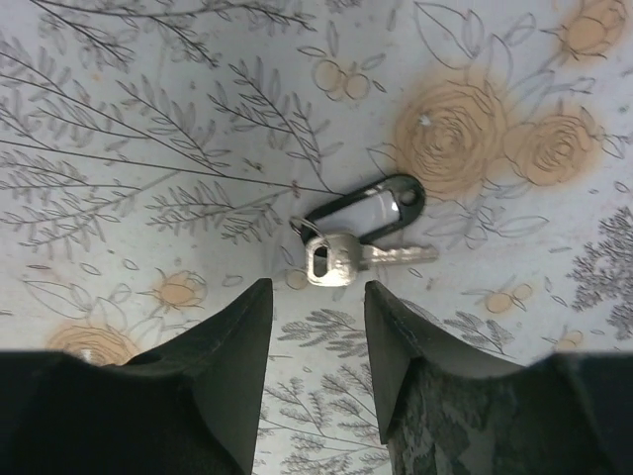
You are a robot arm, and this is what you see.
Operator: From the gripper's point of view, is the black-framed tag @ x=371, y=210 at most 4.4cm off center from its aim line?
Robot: yes
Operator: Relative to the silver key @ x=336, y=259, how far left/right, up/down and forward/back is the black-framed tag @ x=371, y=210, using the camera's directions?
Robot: 1.3cm to the right, 1.9cm up, 0.6cm back
